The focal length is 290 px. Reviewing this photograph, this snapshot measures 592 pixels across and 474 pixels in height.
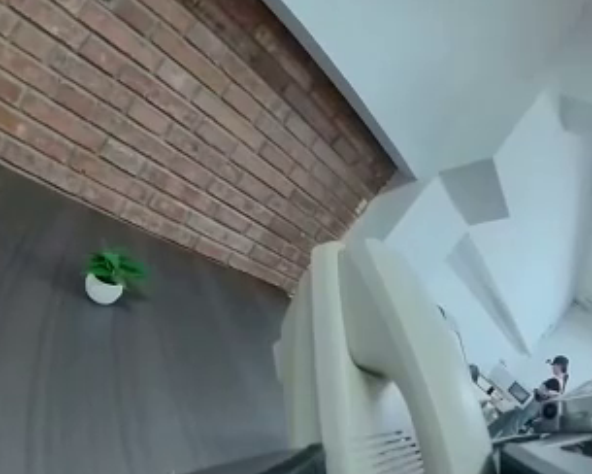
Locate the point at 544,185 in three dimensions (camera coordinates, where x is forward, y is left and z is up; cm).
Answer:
(147.8, -156.3, 43.1)

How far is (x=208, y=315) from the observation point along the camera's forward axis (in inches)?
26.81

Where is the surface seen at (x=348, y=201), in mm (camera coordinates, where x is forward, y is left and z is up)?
(1150, -196, 143)

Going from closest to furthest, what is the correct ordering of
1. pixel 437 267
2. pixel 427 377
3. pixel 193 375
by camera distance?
pixel 427 377
pixel 193 375
pixel 437 267

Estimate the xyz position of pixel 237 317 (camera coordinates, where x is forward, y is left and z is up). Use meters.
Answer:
(0.754, 0.153, -0.197)

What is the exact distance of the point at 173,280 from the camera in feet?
2.409

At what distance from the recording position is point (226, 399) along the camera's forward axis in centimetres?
45.4

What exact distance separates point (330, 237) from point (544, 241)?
6.528ft

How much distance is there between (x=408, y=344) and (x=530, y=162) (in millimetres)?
1322

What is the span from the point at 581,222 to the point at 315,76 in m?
3.183

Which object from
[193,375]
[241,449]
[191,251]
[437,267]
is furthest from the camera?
[437,267]

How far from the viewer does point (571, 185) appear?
1.687 meters

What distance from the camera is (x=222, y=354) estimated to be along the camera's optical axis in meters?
0.568

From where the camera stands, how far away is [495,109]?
92.5 centimetres

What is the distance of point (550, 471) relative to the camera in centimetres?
4.6

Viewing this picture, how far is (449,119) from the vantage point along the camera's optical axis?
39.37 inches

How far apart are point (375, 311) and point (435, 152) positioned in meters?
1.118

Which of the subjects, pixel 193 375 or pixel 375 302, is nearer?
pixel 375 302

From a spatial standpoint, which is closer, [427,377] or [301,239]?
[427,377]

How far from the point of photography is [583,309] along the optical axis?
3303mm

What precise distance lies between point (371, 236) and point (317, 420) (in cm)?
104.3

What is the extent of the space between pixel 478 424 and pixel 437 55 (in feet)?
3.641

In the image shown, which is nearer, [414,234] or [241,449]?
[241,449]
